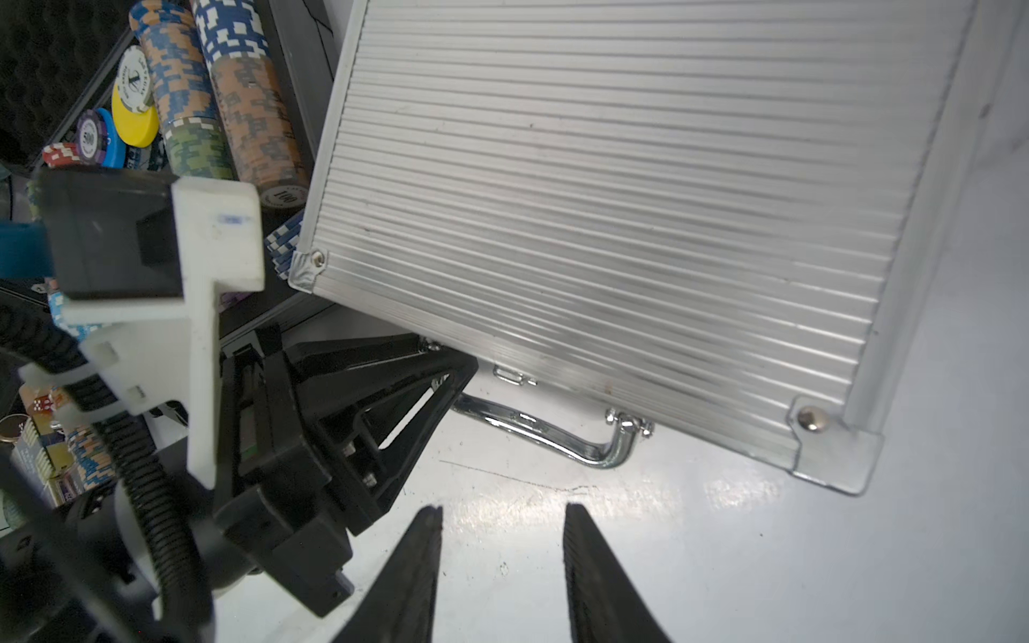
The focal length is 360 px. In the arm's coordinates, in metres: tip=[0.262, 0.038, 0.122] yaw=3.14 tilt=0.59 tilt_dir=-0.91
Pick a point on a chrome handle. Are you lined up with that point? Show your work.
Chrome handle: pixel (602, 456)
Spot straight below the gripper: (582, 418)
Gap right in the image ~ 0.011 m
Gap up in the image ~ -0.018 m
Image right, in the arm's axes = (cos(yaw), sin(yaw)) = (cos(3.14), sin(3.14)) = (-1.000, 0.002)
Image up, in the arm's axes = (-sin(yaw), cos(yaw)) = (-0.002, -1.000)
Move = gap right * image right + gap up * image up = 0.011 * (-1.000, 0.002) + (-0.018) * (-0.002, -1.000) = (-0.011, 0.018) m
New position = tip + move = (0.262, 0.038) + (-0.011, 0.018) = (0.251, 0.056) m
Distance to move = sqrt((-0.011)**2 + 0.018**2) = 0.021 m
Lined up (within 0.02 m)? 0.021 >= 0.02, so no
